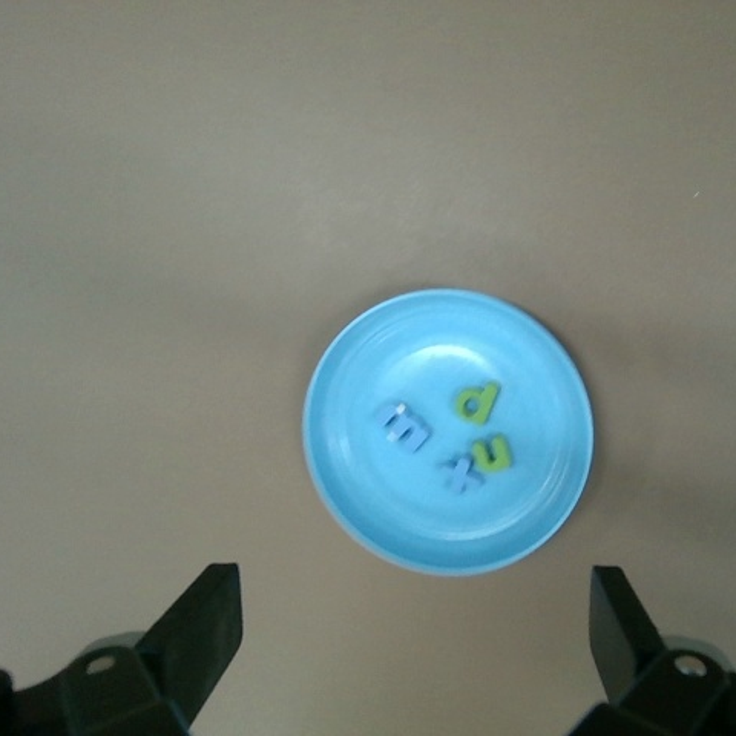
Using the gripper's own axes, the move from the fingertips to the blue plate seen at (450, 428) is 0.008 m right, 0.001 m up and 0.261 m forward.
